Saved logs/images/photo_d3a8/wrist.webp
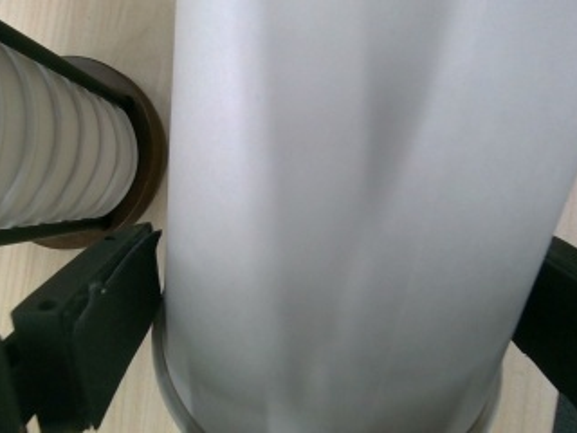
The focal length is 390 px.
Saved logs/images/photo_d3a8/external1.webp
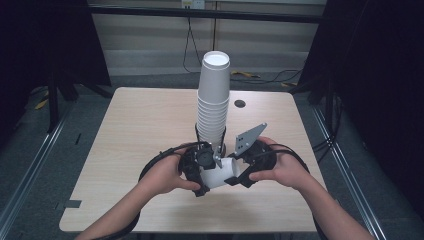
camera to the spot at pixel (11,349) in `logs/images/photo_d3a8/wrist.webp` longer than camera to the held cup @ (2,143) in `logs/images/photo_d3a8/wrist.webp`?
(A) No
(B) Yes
(A) No
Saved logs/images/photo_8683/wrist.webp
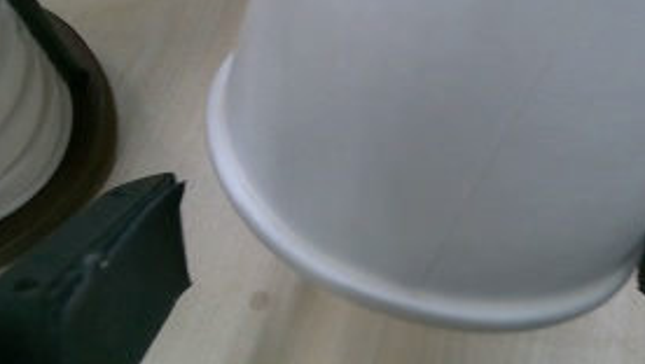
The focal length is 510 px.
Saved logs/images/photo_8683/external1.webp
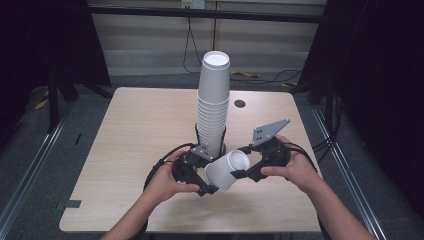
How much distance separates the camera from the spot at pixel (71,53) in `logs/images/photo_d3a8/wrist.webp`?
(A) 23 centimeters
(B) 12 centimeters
(A) 23 centimeters
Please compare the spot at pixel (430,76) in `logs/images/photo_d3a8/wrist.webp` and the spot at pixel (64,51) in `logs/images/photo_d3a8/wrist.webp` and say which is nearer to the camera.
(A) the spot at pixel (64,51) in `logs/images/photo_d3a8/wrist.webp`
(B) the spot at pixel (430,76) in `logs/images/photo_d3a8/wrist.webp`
(B) the spot at pixel (430,76) in `logs/images/photo_d3a8/wrist.webp`
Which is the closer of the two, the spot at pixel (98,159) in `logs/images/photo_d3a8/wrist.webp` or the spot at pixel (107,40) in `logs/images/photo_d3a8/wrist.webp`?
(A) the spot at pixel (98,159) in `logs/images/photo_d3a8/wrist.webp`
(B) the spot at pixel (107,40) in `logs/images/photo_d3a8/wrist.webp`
(A) the spot at pixel (98,159) in `logs/images/photo_d3a8/wrist.webp`
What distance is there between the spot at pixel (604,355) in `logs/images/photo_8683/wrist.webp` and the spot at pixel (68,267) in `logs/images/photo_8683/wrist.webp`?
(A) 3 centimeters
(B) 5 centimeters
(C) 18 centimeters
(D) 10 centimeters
(C) 18 centimeters
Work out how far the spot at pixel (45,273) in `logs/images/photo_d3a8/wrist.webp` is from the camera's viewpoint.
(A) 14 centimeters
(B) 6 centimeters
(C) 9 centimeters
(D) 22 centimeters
(D) 22 centimeters
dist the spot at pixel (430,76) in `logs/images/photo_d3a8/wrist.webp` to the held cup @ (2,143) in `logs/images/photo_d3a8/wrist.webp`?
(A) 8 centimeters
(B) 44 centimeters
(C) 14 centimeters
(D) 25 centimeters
(C) 14 centimeters
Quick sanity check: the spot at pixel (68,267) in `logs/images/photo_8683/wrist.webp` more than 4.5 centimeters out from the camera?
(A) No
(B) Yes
(B) Yes
